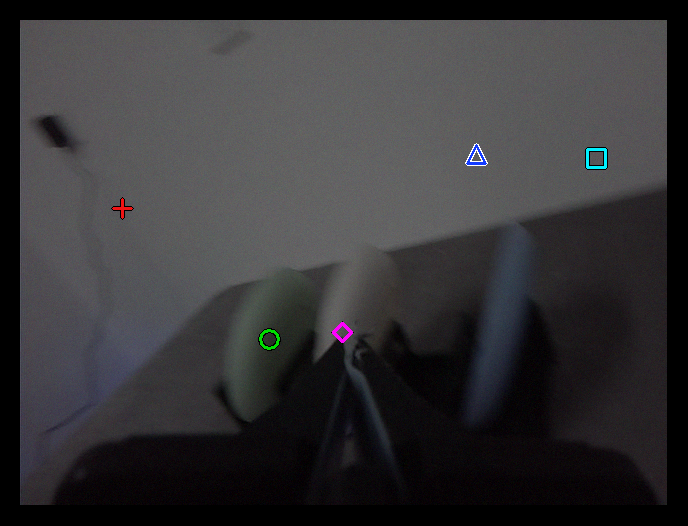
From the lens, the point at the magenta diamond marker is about 449 mm away.
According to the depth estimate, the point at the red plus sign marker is 1150 mm from the camera.
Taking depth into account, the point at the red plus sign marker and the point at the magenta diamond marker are 924 mm apart.
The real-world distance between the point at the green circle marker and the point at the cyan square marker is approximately 551 mm.
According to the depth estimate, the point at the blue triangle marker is 756 mm from the camera.
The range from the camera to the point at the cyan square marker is 693 mm.
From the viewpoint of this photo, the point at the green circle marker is 542 mm away.
